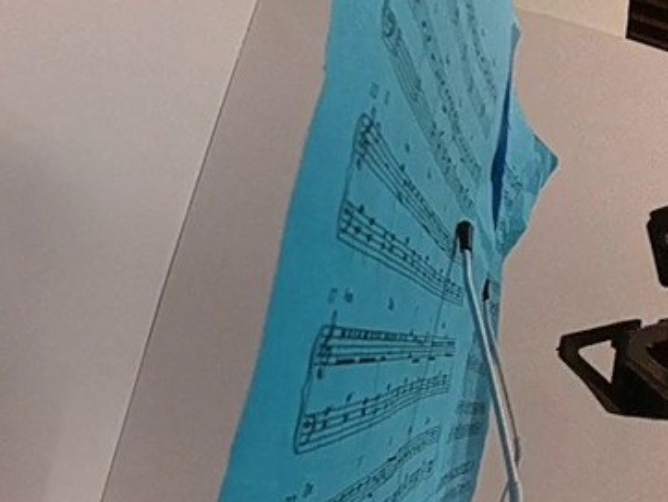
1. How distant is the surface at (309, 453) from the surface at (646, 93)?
Approximately 0.702 meters
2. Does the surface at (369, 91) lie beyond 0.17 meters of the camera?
No
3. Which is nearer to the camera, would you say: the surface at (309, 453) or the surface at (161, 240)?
The surface at (309, 453)
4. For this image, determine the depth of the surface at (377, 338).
Approximately 0.136 meters
